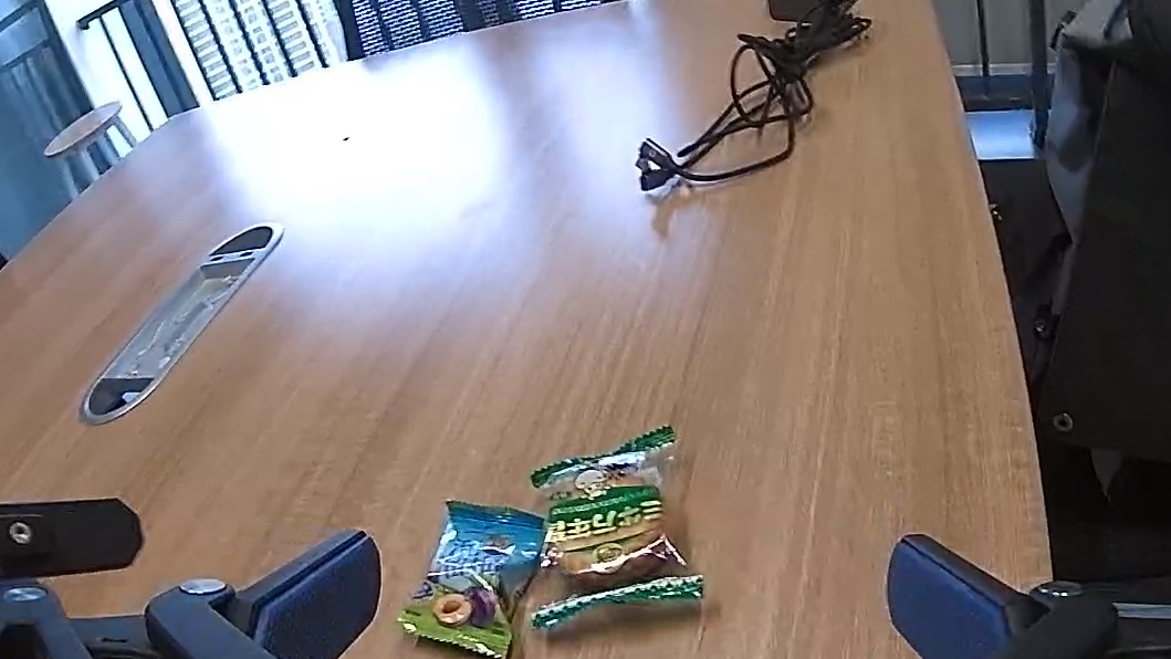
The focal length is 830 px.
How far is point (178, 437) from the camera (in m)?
0.468
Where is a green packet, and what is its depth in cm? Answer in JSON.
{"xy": [484, 561], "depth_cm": 31.2}
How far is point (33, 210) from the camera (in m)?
2.059
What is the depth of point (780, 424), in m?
0.356
